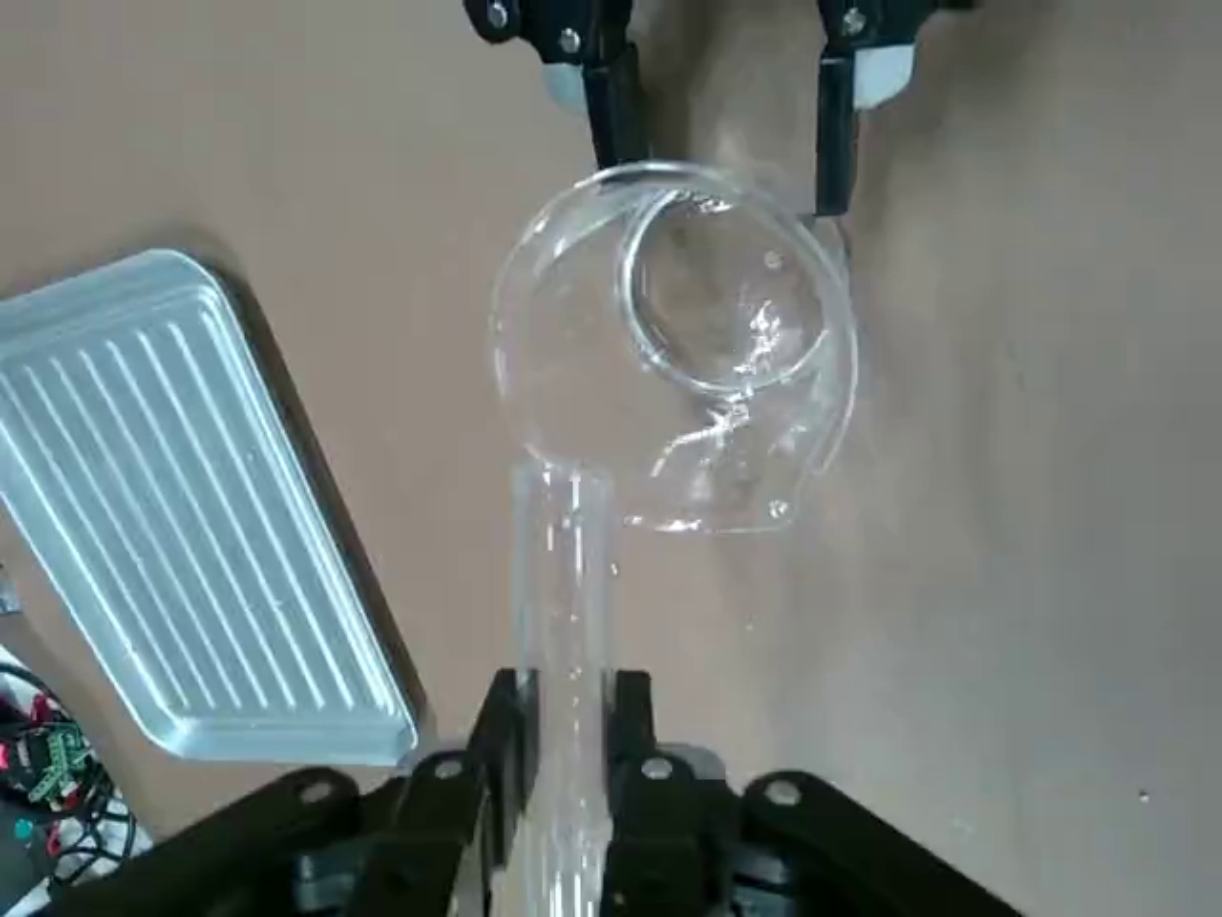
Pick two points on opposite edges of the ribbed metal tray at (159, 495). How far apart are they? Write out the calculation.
Physical size ≈ 25.7 cm
Edge pixels: (64, 282), (282, 760)
Size in pixels = √((282 - 64)² + (760 - 282)²) = 525 px
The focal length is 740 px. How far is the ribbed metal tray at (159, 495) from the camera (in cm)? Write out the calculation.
Distance from the camera = focal length · physical size / size in pixels = 740 · 25.7 / 525 = 36.2 cm
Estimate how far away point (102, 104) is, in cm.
27.6
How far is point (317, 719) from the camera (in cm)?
38.0
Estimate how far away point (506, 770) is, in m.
0.122
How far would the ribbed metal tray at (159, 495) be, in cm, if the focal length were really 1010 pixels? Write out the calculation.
Distance from the camera = focal length · physical size / size in pixels = 1010 · 25.7 / 525 = 49.4 cm
